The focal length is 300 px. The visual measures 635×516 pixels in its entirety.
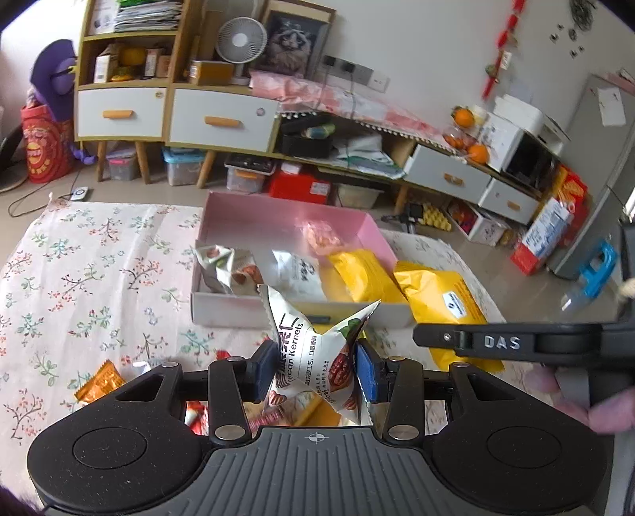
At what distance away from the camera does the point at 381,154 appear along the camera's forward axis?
3.579 feet

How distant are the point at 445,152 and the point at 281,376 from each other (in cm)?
120.5

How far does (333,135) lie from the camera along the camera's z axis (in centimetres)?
105.5

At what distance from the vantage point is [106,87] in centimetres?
64.1

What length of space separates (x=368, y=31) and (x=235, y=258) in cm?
120.6

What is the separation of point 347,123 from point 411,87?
416 millimetres

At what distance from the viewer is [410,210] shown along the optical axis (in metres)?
1.101

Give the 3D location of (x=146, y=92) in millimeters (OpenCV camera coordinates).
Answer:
(-556, -591, 707)

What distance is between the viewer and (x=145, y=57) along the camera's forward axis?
0.714 meters

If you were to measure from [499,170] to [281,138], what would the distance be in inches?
39.13

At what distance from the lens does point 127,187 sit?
91.6cm

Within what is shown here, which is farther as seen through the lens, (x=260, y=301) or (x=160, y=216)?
(x=160, y=216)

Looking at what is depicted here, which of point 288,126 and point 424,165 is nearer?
point 288,126

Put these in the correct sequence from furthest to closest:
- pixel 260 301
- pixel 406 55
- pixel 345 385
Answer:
pixel 406 55 > pixel 260 301 > pixel 345 385

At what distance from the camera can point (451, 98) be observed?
114.4 centimetres

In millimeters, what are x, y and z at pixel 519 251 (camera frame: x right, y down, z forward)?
(1142, -131, 1400)

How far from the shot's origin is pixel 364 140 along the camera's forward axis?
1.059 meters

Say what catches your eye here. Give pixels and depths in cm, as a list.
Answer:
- orange wrapper (101, 381): 18.8 cm
- pink box (278, 222): 42.7 cm
- white pecan packet (314, 349): 12.9 cm
- flowered cloth (99, 254): 29.3 cm
